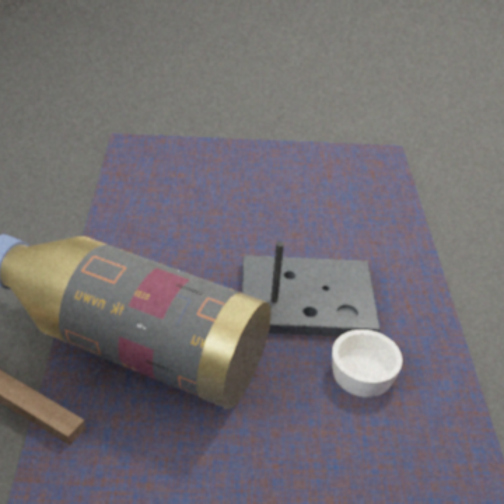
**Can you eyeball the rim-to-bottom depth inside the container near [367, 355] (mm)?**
12 mm

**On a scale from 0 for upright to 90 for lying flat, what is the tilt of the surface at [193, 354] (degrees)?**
32°

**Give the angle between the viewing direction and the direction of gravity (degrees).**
50°

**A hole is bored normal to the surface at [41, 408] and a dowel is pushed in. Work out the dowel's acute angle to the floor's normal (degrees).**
1°

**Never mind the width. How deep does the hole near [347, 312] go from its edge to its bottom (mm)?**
3 mm

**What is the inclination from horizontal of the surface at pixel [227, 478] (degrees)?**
0°

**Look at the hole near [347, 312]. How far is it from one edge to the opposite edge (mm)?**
13 mm

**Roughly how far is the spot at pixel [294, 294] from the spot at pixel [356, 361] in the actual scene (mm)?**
61 mm

